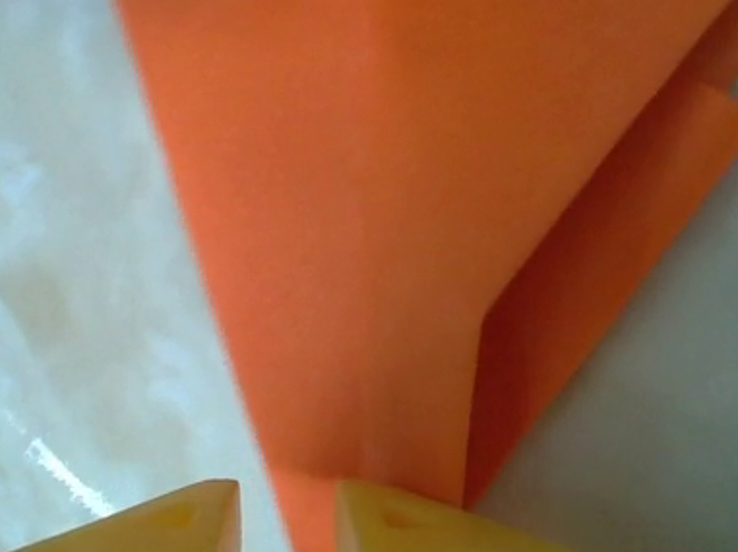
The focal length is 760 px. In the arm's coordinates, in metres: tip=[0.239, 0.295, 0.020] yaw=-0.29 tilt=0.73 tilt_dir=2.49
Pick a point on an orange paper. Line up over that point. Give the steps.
Orange paper: pixel (394, 68)
Where the gripper would land: (340, 479)
Gap right in the image ≈ 0.008 m
Gap up in the image ≈ 0.054 m
Image right, in the arm's axes = (cos(yaw), sin(yaw)) = (cos(-0.29), sin(-0.29)) = (0.958, -0.286)
Image up, in the arm's axes = (-sin(yaw), cos(yaw)) = (0.286, 0.958)
Move = gap right × image right + gap up × image up = 0.008 × (0.958, -0.286) + 0.054 × (0.286, 0.958) = (0.023, 0.049) m
Target = tip + move = (0.239, 0.295) + (0.023, 0.049) = (0.262, 0.344) m
Distance to move = √(0.023² + 0.049²) = 0.054 m
Already lined up (within 0.02 m)? 0.054 ≥ 0.02, so no
